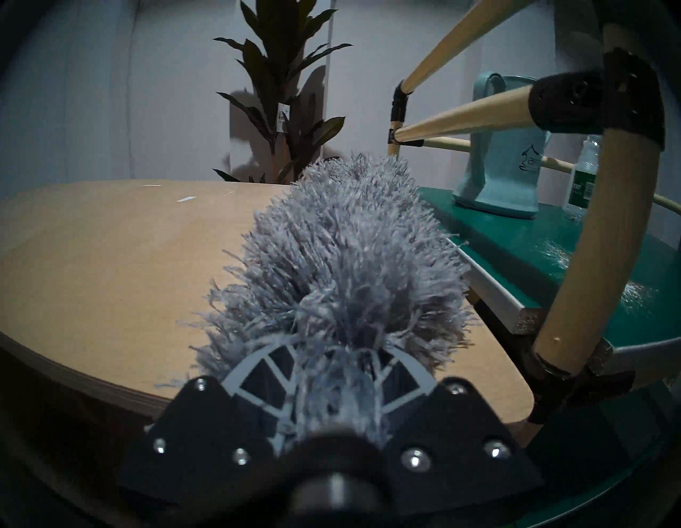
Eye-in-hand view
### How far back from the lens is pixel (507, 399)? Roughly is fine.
About 0.10 metres.

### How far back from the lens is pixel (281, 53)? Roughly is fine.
About 0.96 metres.

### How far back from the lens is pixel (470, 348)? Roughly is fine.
About 0.13 metres.

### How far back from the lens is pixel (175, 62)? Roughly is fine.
About 1.29 metres.

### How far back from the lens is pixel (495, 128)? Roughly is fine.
About 0.18 metres.

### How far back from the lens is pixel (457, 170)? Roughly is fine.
About 1.45 metres.

